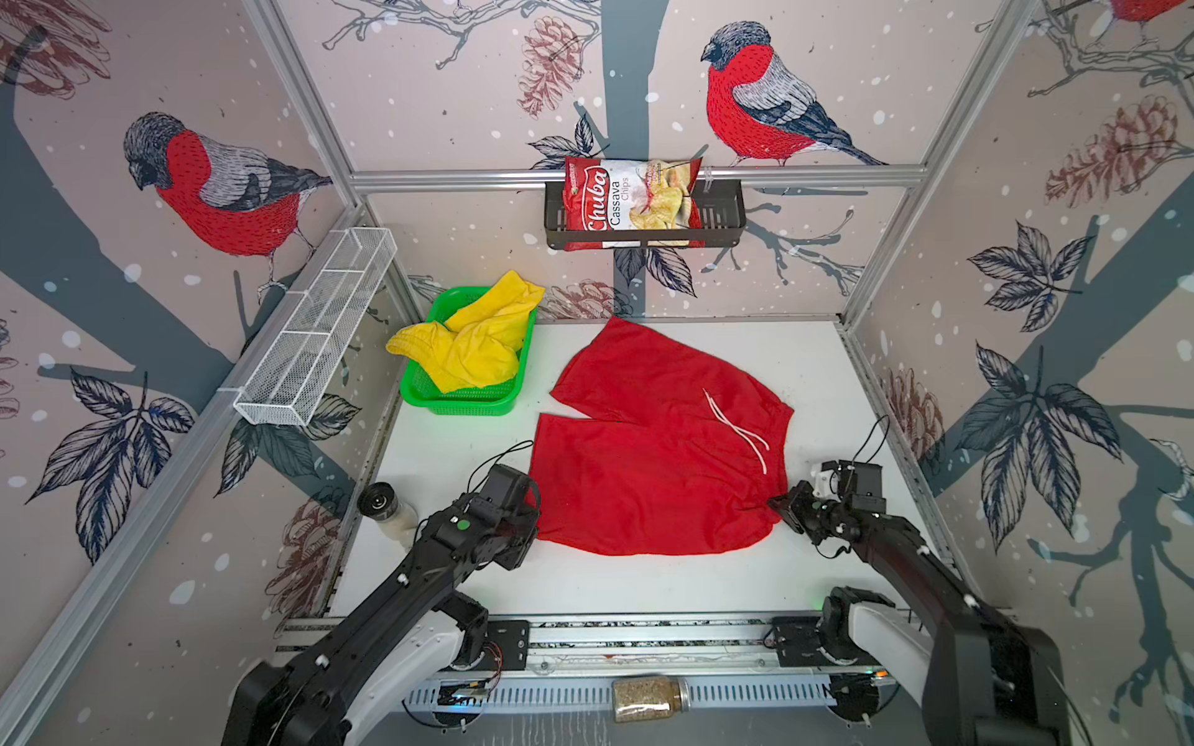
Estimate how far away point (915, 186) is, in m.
0.955
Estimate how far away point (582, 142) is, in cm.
92.7
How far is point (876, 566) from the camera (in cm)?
60.0
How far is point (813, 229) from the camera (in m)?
1.074
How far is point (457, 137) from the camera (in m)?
0.903
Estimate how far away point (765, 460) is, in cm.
93.4
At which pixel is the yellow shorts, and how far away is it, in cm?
(479, 343), 106.1 cm
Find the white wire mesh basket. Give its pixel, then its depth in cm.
(357, 257), 93.1 cm
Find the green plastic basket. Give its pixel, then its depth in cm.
(418, 389), 102.0 cm
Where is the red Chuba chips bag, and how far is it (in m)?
(599, 194), 0.890 m
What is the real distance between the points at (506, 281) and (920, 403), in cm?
100.8
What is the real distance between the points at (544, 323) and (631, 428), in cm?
43.3
